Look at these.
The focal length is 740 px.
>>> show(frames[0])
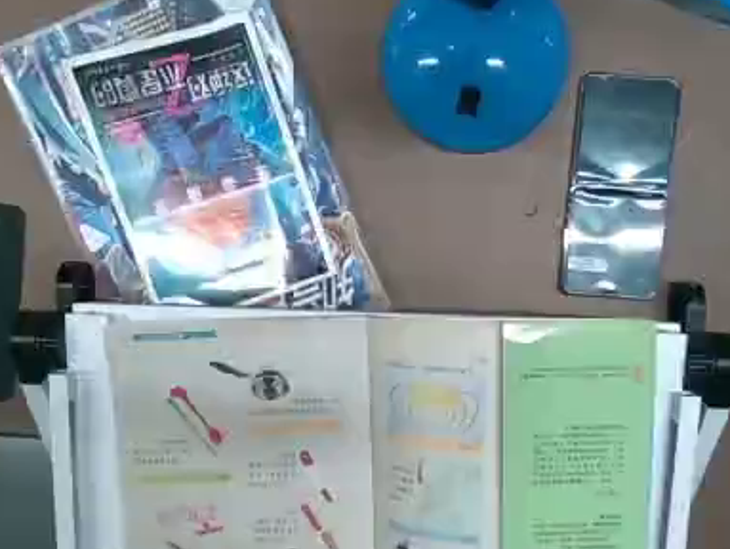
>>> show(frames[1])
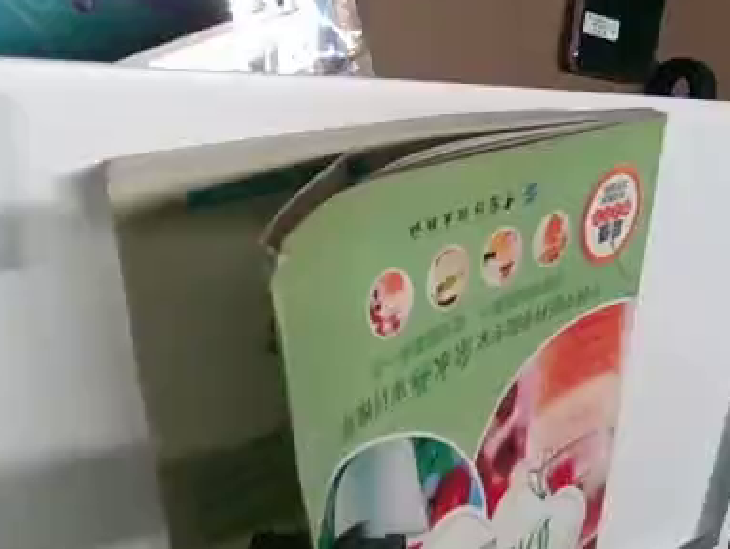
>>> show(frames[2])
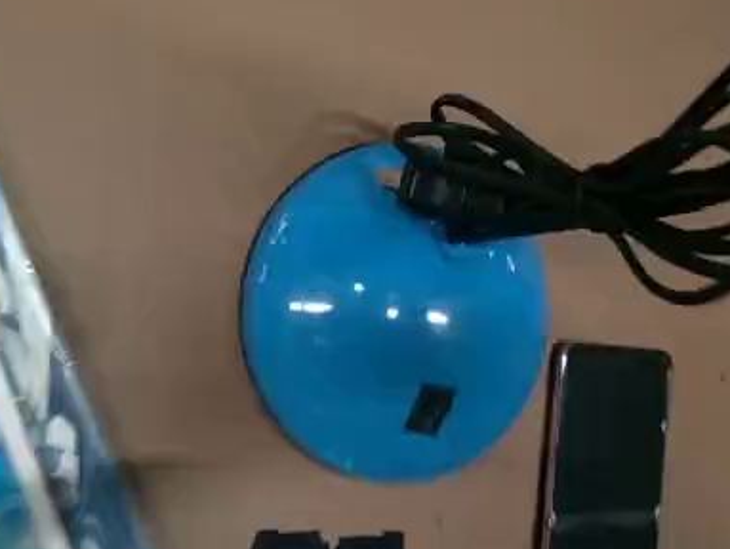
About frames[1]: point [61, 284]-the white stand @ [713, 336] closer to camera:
point [61, 284]
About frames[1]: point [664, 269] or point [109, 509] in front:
point [109, 509]
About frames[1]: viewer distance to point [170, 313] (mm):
170
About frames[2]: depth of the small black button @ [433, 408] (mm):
272
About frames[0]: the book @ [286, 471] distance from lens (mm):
473
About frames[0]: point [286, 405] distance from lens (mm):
470
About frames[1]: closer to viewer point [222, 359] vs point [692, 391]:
point [222, 359]
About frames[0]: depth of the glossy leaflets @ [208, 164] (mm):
568
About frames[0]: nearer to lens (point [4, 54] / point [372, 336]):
point [372, 336]
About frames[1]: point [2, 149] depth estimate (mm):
147
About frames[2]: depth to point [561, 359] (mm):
342
